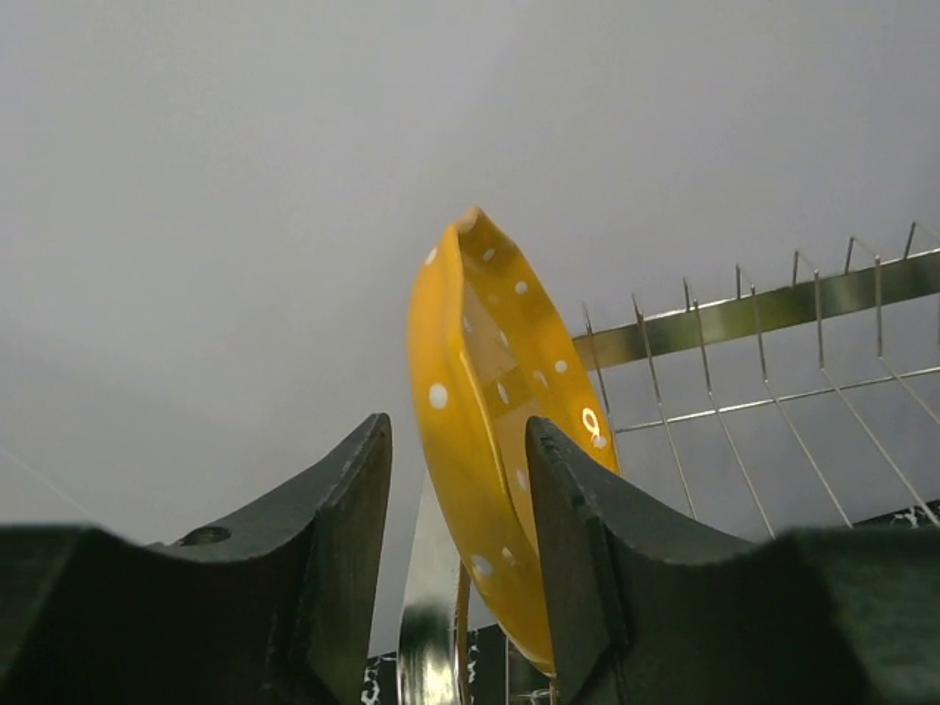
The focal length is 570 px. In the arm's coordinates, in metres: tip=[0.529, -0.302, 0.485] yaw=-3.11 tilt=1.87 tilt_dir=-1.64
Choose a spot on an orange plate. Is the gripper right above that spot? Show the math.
Orange plate: at (467, 360)
Going straight down, the gripper lands at: (464, 432)
Error right in the picture ≈ 0.006 m
Error up in the picture ≈ 0.006 m
Picture right, in the arm's axes = (cos(yaw), sin(yaw)) = (cos(-3.11), sin(-3.11)) = (-1.000, -0.032)
Picture up, in the arm's axes = (-sin(yaw), cos(yaw)) = (0.032, -1.000)
Move = error right × picture right + error up × picture up = 0.006 × (-1.000, -0.032) + 0.006 × (0.032, -1.000) = (-0.006, -0.006) m
Target = tip + move = (0.529, -0.302) + (-0.006, -0.006) = (0.523, -0.308) m
Length of the move = √((-0.006)² + (-0.006)²) = 0.008 m
Lined up (within 0.02 m)? 0.008 < 0.02, so yes
